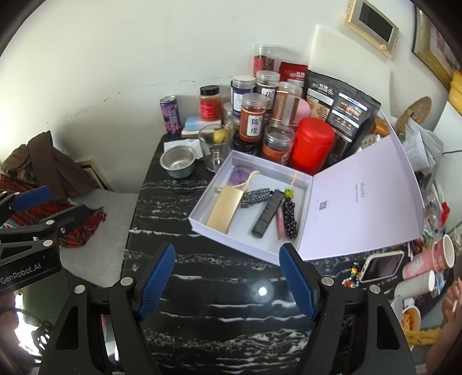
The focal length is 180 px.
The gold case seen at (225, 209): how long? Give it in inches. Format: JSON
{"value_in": 3.8}

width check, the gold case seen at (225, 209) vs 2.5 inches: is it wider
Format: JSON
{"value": false}

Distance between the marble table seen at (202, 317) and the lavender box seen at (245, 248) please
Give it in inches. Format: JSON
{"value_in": 6.5}

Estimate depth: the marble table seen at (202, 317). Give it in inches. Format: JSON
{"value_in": 11.1}

